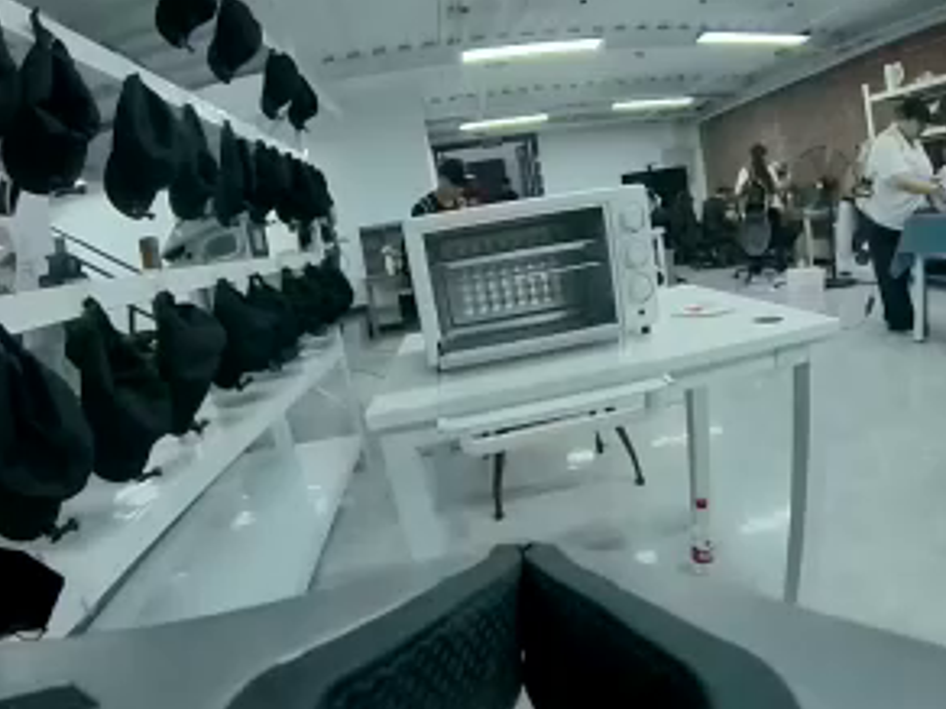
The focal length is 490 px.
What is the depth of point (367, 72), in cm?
435.3
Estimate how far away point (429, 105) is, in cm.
493.0
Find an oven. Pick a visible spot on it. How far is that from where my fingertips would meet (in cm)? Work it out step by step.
Where the fingertips would meet: at (491, 538), depth ≈ 10.7 cm
Oven: at (555, 273), depth ≈ 85.7 cm
Forward = object depth − fingertip depth = 85.7 − 10.7 = 75.0 cm
Right of the fingertips ≈ 6.6 cm
Down from the fingertips ≈ -11.4 cm
Distance = √(forward² + right² + down²) = √(75.0² + 6.6² + (-11.4)²) = 76.1 cm
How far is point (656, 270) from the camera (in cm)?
84.9
